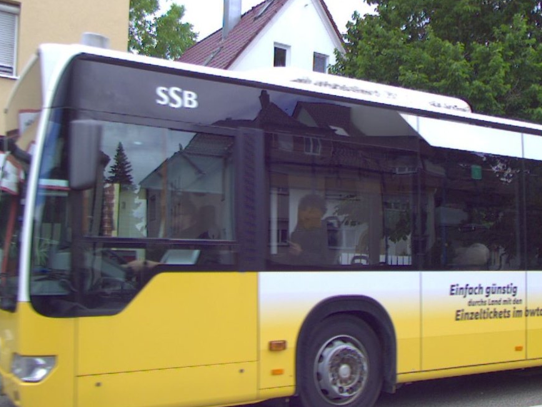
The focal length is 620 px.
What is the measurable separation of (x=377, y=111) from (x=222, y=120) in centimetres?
159

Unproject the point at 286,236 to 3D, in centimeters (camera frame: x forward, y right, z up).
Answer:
(521, 13, -27)

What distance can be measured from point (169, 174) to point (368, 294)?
6.96 ft

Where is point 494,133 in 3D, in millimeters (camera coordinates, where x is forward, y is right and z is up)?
(6497, 2319, 696)

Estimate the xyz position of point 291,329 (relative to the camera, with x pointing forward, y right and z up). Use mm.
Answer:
(5012, 169, -993)

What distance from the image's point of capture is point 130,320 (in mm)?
4419

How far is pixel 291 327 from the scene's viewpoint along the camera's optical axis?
5023 millimetres

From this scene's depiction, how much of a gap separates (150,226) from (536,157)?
175 inches

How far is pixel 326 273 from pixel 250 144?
124 centimetres

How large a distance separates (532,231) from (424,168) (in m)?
2.05

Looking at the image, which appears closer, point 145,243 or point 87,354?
point 145,243

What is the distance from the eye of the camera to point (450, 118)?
20.5ft

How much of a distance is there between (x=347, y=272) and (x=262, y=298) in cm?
83

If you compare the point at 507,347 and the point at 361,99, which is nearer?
the point at 361,99

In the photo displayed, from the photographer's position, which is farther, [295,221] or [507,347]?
[507,347]

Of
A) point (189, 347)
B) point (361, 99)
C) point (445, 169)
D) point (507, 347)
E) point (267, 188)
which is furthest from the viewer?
point (445, 169)

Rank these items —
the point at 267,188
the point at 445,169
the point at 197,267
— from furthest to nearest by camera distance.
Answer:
the point at 445,169 → the point at 267,188 → the point at 197,267

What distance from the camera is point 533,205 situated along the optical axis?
10.2m

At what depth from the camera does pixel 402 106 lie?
19.3ft

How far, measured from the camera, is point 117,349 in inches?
176

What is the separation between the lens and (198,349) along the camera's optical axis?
15.0 ft

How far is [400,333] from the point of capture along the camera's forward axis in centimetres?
571

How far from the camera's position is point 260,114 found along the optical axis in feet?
16.6
